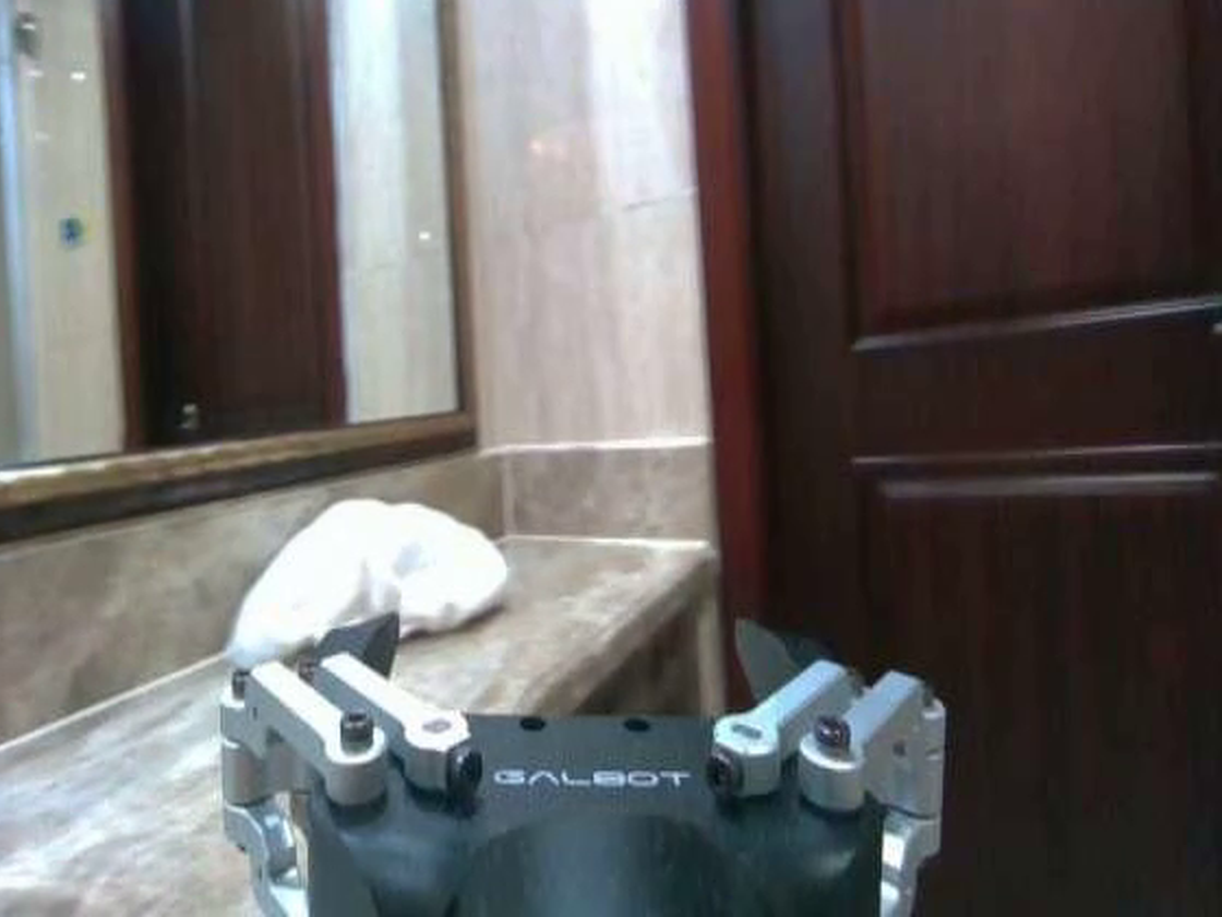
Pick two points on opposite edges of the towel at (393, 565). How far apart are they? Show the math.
True span: about 28.8 cm
Edge pixels: (247, 592), (496, 547)
Span in pixels = sqrt((496 - 247)^2 + (592 - 547)^2) = 253 px
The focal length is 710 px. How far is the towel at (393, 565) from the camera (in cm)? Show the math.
Distance from the camera = focal length * true span / span in pixels = 710 * 28.8 / 253 = 80.8 cm
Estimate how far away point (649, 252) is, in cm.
116.8
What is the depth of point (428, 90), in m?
1.370
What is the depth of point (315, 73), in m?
1.495
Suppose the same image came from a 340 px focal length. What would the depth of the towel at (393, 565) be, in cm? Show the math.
Distance from the camera = focal length * true span / span in pixels = 340 * 28.8 / 253 = 38.7 cm
